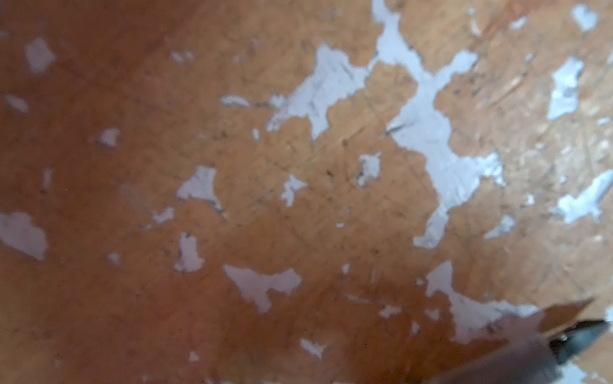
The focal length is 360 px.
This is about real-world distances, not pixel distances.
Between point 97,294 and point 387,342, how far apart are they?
0.228 feet

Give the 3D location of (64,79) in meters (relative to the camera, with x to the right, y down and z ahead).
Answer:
(-0.044, -0.020, 0.080)

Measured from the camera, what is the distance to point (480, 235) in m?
0.07

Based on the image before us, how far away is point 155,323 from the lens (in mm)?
96

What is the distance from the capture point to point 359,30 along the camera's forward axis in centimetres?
6.6

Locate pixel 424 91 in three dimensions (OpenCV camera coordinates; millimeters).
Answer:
(23, -18, 67)

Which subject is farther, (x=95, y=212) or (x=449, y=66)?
(x=95, y=212)

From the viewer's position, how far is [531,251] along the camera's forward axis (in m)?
0.07

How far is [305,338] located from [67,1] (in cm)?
7.9

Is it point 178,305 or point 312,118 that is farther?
point 178,305

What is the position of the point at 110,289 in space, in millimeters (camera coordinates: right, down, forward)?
(-44, 21, 95)

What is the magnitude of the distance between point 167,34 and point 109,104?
0.02 m

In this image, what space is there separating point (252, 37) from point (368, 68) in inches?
0.86

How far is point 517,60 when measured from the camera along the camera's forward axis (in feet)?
0.20

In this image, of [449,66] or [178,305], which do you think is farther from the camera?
[178,305]

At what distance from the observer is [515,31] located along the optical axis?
0.200 ft

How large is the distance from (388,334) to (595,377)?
5.5 centimetres

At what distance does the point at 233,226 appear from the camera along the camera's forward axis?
84mm

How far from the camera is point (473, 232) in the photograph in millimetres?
74

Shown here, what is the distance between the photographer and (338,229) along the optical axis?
80 mm
